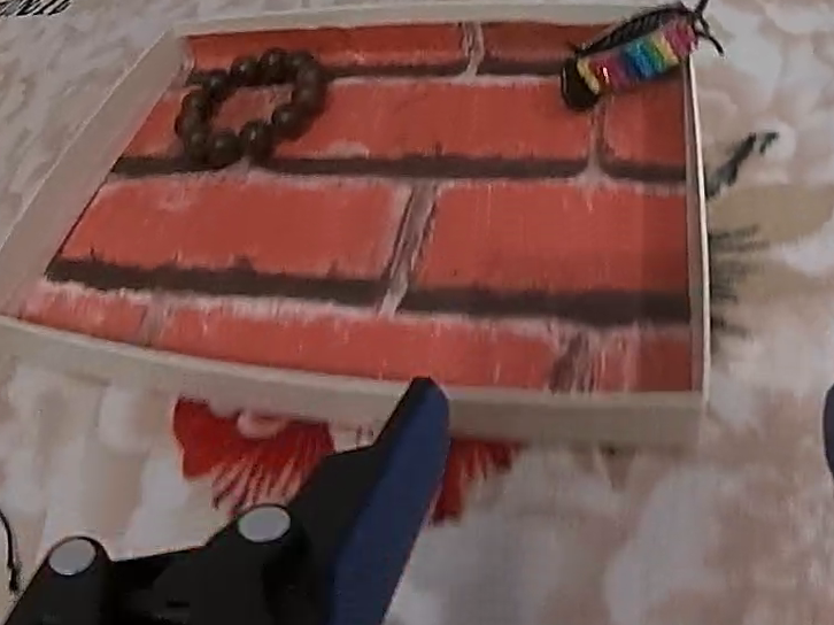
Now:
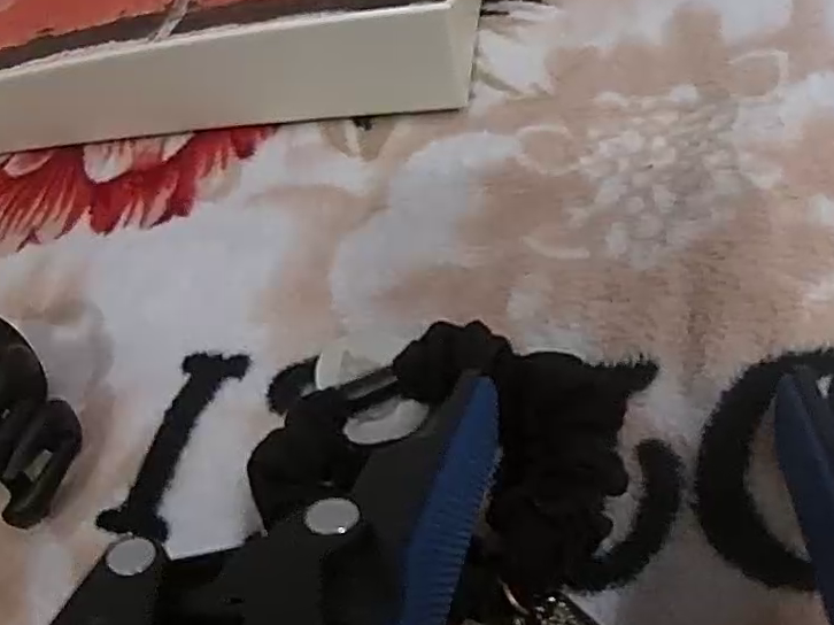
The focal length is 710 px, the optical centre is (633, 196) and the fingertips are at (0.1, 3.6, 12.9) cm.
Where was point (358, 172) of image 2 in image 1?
[611, 498]
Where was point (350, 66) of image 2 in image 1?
[613, 422]
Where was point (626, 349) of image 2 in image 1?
out of view
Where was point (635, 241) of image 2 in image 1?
[830, 576]
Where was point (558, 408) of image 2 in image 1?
out of view
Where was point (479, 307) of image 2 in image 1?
out of view
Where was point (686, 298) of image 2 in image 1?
out of view
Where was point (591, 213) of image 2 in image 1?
[797, 549]
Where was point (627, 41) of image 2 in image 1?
[819, 384]
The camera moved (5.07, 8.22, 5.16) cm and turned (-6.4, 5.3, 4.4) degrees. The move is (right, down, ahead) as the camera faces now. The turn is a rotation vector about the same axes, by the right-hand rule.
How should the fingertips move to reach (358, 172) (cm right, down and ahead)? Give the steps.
In image 1: (611, 498)
Lens distortion: too large to triangulate
Estimated depth ~ 17.5 cm
Right of the camera ~ -7.2 cm
Down from the camera ~ -0.6 cm
From the fingertips = (right, down, depth) - fingertips = (-7.2, -0.6, 17.5) - (0.1, 3.6, 12.9) = (-7.3, -4.2, 4.6) cm
Between the fingers? no
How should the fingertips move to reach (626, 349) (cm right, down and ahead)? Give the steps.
In image 1: out of view, so can't triangulate
Estimated depth ~ 14.1 cm
Right of the camera = (x - centre x) * depth / focal length = (626 - 633) * 14.1 / 710 = -0.1 cm
Down from the camera = (y - centre y) * depth / focal length = (349 - 196) * 14.1 / 710 = 3.0 cm
From the fingertips = (right, down, depth) - fingertips = (-0.1, 3.0, 14.1) - (0.1, 3.6, 12.9) = (-0.2, -0.6, 1.2) cm
Between the fingers? maybe
